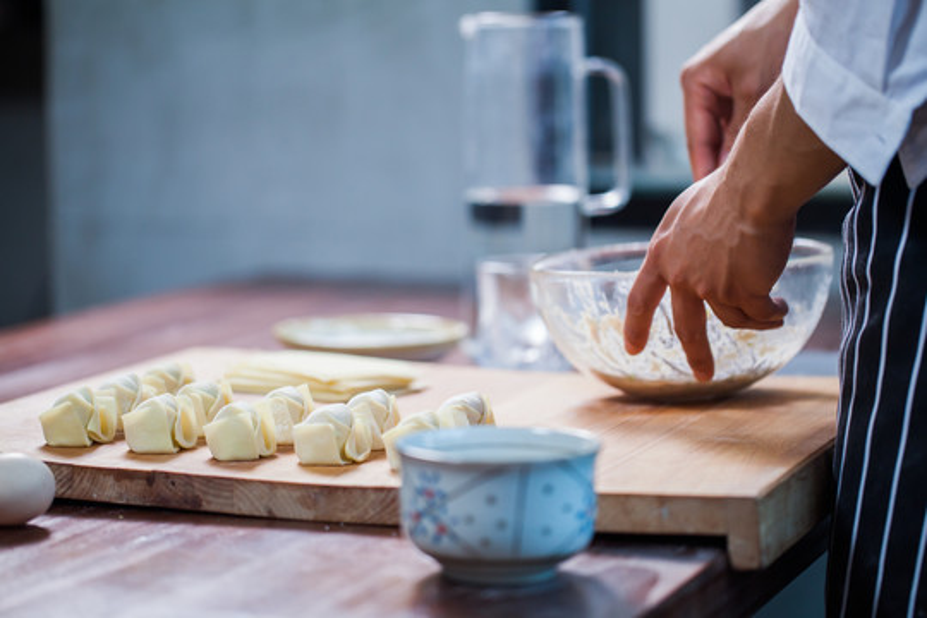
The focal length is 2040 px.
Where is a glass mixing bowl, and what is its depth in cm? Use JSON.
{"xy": [665, 366], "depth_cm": 153.4}
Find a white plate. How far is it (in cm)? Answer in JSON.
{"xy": [375, 335], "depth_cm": 196.1}
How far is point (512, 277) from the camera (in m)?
1.883
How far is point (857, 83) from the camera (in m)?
1.267
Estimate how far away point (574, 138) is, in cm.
202.6
